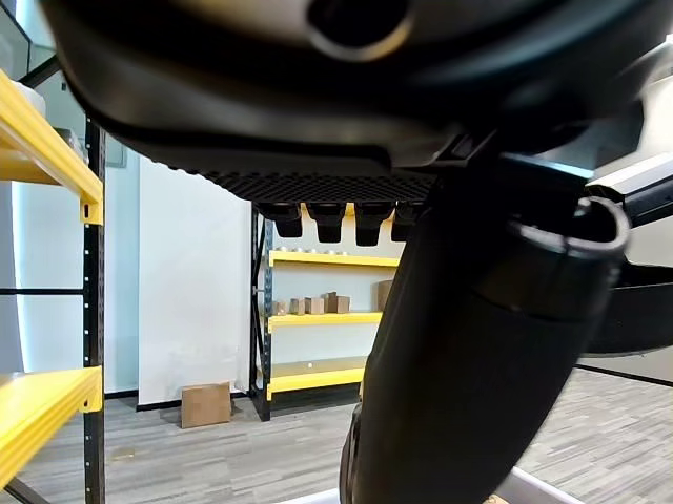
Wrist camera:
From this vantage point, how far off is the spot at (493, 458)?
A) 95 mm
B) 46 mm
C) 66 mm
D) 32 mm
C
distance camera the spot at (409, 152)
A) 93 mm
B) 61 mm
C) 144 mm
B
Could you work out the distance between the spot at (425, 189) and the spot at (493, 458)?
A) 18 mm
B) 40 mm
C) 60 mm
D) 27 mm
C
